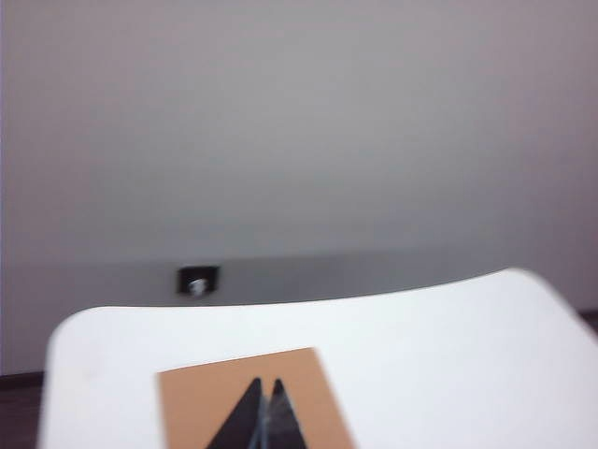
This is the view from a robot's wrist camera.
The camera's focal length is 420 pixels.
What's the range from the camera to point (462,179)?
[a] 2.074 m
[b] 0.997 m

[b]

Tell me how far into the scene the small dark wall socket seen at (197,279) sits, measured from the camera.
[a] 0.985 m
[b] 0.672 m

[a]

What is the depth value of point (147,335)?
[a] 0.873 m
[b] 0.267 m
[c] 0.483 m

[c]

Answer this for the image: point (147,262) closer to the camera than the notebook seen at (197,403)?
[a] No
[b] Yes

[a]

